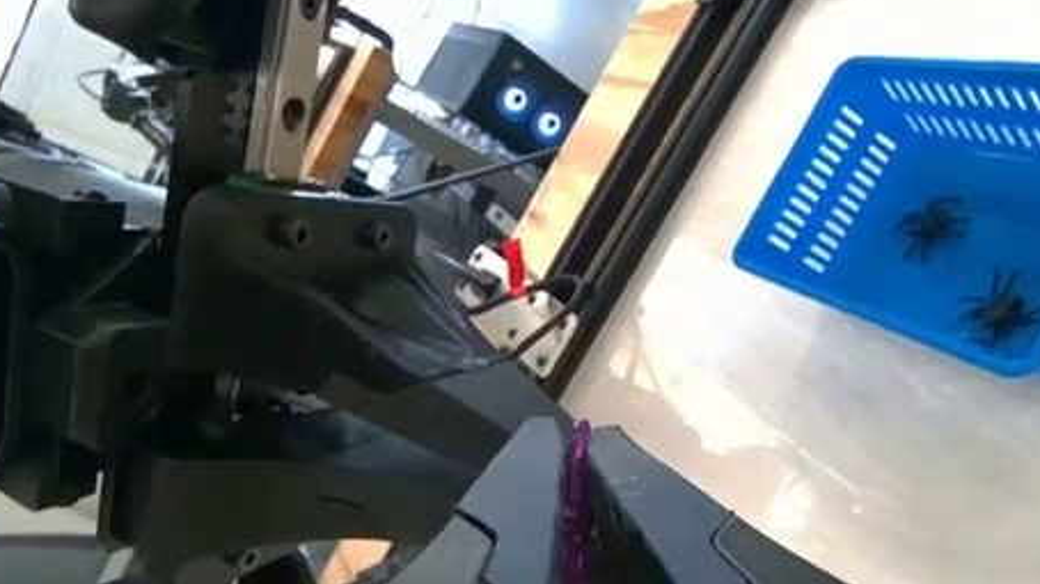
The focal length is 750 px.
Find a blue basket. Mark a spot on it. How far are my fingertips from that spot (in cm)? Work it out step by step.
Where the fingertips would meet: pixel (585, 462), depth ≈ 10.9 cm
Blue basket: pixel (977, 179), depth ≈ 33.7 cm
Forward = object depth − fingertip depth = 33.7 − 10.9 = 22.8 cm
Right of the fingertips ≈ 20.1 cm
Down from the fingertips ≈ -9.0 cm
Straight-line distance = √(forward² + right² + down²) = √(22.8² + 20.1² + (-9.0)²) = 31.7 cm
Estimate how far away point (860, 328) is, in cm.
36.3
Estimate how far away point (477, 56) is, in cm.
184.1
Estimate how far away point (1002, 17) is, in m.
0.359
